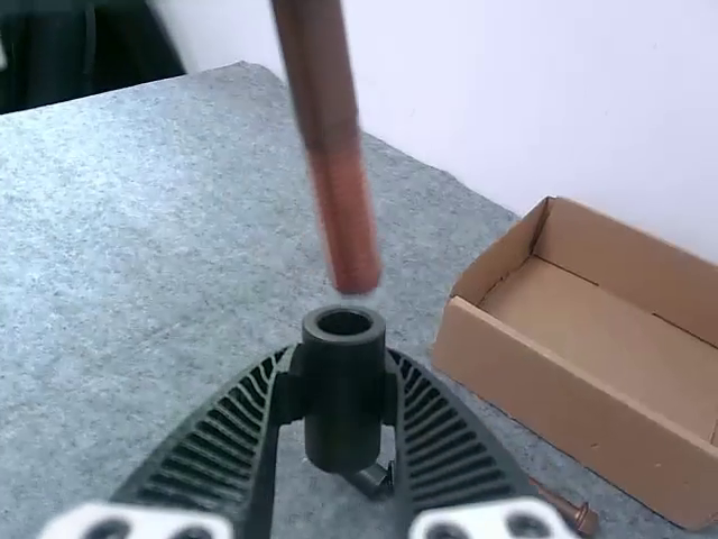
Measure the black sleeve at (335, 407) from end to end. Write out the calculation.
Physical size ≈ 4.3 cm
Edges: (334, 472), (339, 305)
Size in the image = √((339 − 334)² + (472 − 305)²) = 167 px
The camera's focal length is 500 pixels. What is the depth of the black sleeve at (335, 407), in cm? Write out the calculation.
Distance from the camera = focal length × physical size / size in the image = 500 × 4.3 / 167 = 12.9 cm
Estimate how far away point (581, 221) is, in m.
0.432
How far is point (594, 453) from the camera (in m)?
0.311
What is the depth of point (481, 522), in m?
0.073
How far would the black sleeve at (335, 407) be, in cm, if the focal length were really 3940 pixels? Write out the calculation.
Distance from the camera = focal length × physical size / size in the image = 3940 × 4.3 / 167 = 101.4 cm
